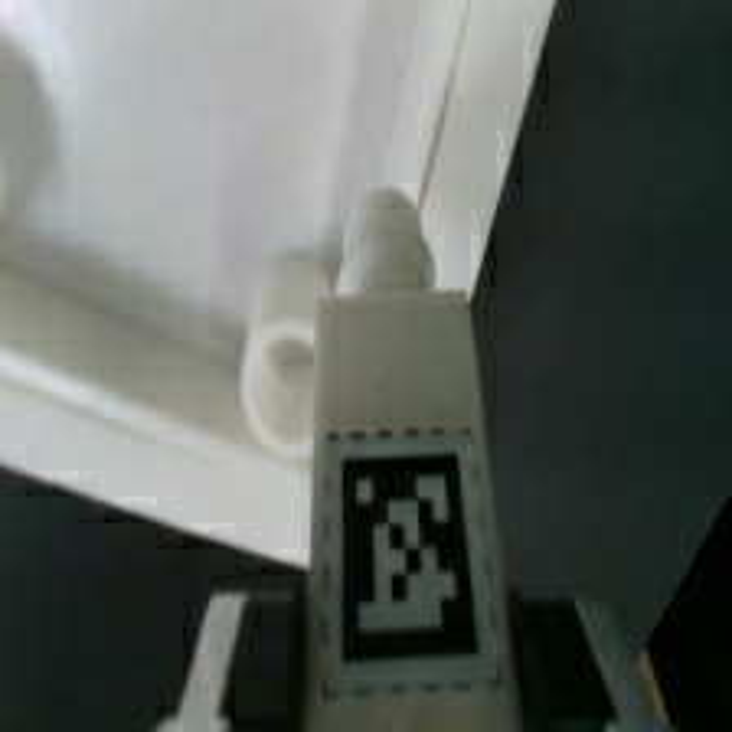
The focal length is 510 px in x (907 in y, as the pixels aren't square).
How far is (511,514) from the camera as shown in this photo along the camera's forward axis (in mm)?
229

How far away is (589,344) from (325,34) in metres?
0.120

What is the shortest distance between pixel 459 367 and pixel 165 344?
133mm

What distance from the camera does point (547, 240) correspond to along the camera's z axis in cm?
18.6

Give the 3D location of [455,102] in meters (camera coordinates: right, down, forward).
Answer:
(0.023, -0.039, 0.140)

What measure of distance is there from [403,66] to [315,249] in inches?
1.82

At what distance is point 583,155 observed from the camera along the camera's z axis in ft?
0.578

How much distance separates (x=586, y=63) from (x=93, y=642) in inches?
9.86

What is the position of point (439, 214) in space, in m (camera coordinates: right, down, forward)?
(0.020, -0.024, 0.150)

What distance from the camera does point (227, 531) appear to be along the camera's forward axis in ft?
0.611

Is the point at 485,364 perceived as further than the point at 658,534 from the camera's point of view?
No

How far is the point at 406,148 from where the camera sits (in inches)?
5.73

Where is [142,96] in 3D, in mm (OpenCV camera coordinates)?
(-72, -46, 162)

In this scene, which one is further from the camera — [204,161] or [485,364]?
[485,364]

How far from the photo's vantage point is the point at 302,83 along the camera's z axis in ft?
0.533

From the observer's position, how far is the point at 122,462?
17.5 cm

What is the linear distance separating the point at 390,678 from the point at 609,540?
0.197 m

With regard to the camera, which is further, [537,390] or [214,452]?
[537,390]

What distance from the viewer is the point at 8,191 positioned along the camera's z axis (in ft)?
0.556

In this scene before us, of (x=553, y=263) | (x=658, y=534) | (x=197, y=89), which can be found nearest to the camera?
(x=197, y=89)

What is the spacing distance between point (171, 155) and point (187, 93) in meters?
0.014

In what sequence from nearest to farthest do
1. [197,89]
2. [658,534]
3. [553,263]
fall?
[197,89]
[553,263]
[658,534]

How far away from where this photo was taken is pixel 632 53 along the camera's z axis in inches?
6.53
